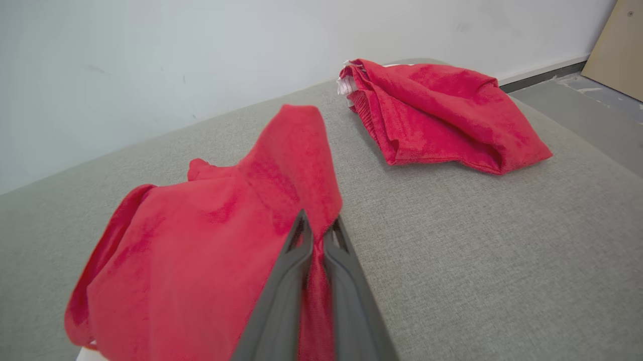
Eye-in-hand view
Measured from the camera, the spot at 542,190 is 7.7 inches away.
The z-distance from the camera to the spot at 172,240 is 6.8 inches.
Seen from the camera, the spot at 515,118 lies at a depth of 8.9 inches.
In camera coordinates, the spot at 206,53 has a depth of 21.5 inches.
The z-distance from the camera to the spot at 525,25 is 25.5 inches.
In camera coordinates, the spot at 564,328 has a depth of 5.4 inches.
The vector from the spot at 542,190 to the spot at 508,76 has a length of 31.6 inches.
